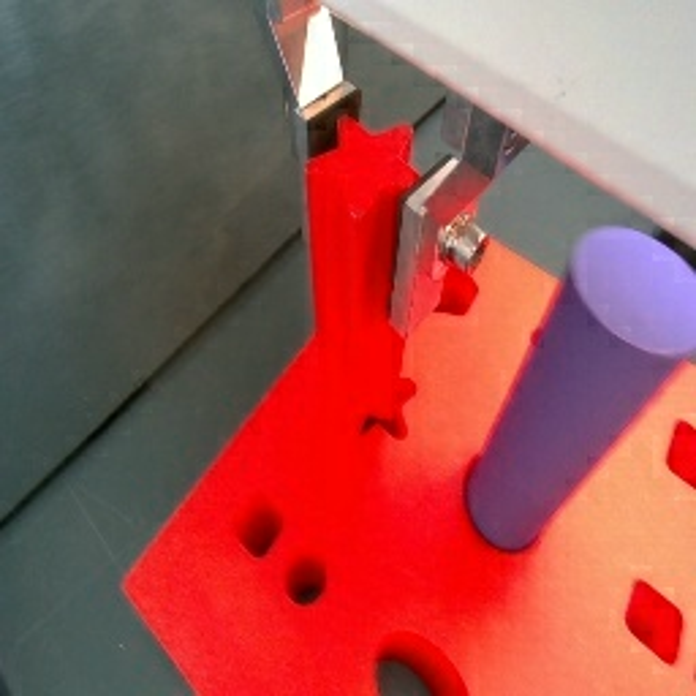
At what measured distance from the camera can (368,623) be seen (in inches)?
6.36

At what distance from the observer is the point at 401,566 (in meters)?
0.171

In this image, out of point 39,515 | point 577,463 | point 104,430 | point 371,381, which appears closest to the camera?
point 577,463

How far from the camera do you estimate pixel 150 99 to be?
0.859 feet

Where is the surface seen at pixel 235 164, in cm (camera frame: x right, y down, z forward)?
(-7.2, -9.7, 29.4)

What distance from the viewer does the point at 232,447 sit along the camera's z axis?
19.4 centimetres

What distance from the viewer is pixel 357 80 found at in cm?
35.4

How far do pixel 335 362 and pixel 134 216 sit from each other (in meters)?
0.171

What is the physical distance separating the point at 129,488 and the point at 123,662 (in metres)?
0.067

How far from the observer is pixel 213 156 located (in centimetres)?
28.5

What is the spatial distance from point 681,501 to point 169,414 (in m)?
0.264

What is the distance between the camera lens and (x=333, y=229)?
12.5 centimetres

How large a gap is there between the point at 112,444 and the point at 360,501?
156mm

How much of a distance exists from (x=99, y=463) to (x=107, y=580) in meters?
0.052

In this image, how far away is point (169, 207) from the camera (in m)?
0.269

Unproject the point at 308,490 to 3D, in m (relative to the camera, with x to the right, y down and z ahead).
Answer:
(-0.014, 0.046, 0.185)

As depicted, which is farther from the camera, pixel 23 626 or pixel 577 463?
pixel 23 626

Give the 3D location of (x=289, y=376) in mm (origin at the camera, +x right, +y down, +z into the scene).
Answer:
(-25, 10, 213)

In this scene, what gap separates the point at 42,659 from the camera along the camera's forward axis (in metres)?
0.197

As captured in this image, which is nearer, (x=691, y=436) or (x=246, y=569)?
(x=246, y=569)

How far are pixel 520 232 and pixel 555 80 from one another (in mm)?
300

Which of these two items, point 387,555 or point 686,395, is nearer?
point 387,555

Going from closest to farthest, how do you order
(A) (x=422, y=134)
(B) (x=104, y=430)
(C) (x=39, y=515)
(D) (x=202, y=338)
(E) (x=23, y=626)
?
(E) (x=23, y=626) < (C) (x=39, y=515) < (B) (x=104, y=430) < (D) (x=202, y=338) < (A) (x=422, y=134)
